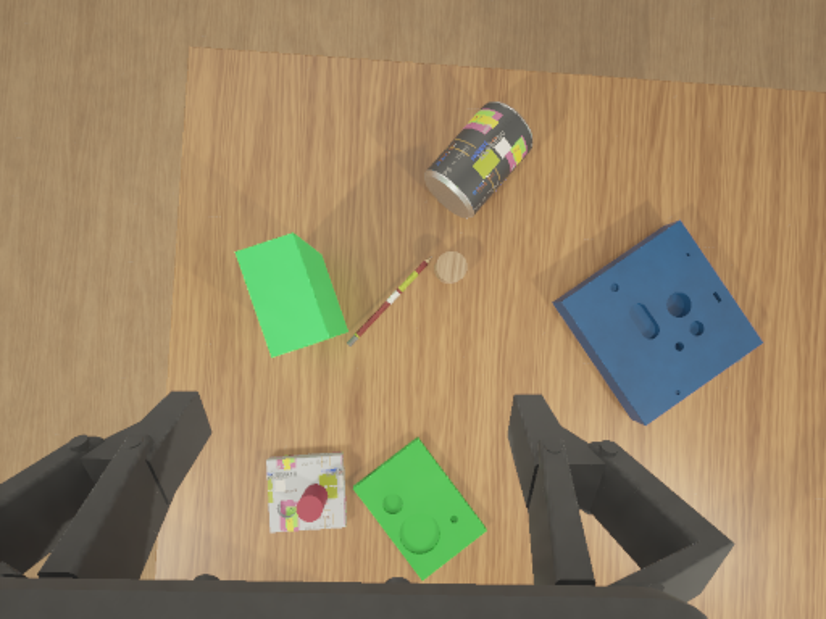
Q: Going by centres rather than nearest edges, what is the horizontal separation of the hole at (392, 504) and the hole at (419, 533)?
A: 48mm
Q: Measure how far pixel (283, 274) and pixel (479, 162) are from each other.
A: 232mm
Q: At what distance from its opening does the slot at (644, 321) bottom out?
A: 8mm
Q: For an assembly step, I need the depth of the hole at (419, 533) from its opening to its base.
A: 4mm
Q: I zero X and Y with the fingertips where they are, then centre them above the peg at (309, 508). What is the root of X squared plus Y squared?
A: 198mm
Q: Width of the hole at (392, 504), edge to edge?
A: 24mm
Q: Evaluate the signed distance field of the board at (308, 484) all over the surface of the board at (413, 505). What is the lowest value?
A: 10mm
